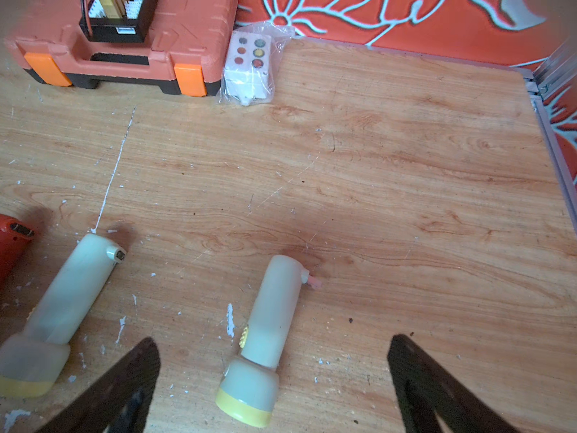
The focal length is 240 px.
Between the spot at (148, 320) and the bagged button box near (248, 70), the more distant from the lens is the bagged button box near (248, 70).
From the viewpoint of this photo, the spot at (65, 198) is 10 inches away.
The z-distance from the camera to the spot at (429, 396) is 3 inches.
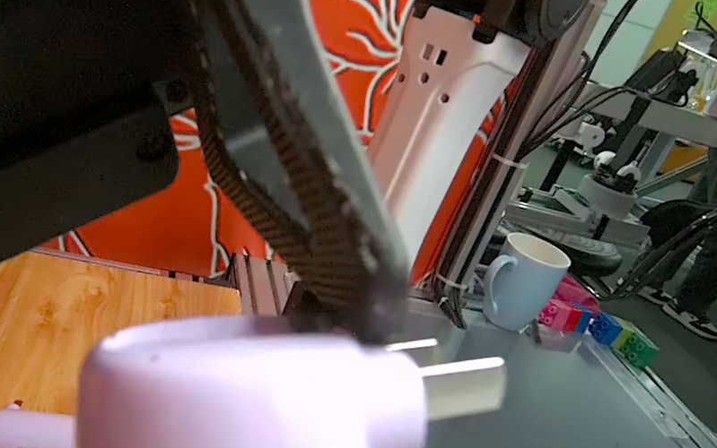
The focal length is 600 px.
Between the spot at (557, 109) and the spot at (621, 187), the more distant from the lens is the spot at (621, 187).
From the viewpoint of this photo, the spot at (560, 50) is 28 inches away.
The z-distance from the camera to the spot at (483, 21) is 14 inches.
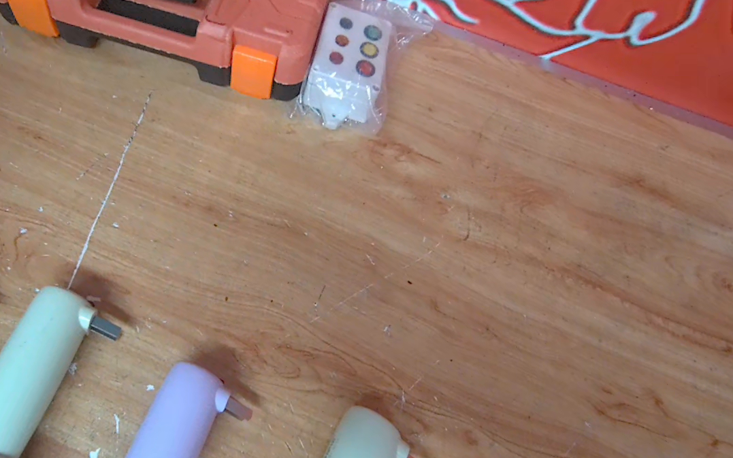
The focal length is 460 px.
Between the spot at (610, 48) and the spot at (555, 298), the more distant from the lens is the spot at (610, 48).
From the viewpoint of this photo, the spot at (541, 57) is 21 inches away.
The z-distance from the camera to the spot at (535, 196) is 17 inches.
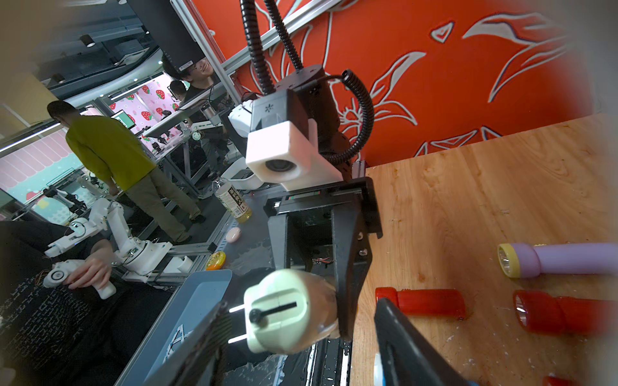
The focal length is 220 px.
Between the spot at (350, 368) and the spot at (540, 78), the more distant from the lens is the spot at (540, 78).
From the viewpoint of this photo, the spot at (355, 185) is 7 inches away.
The z-distance from the camera to the spot at (504, 295) is 13 inches.
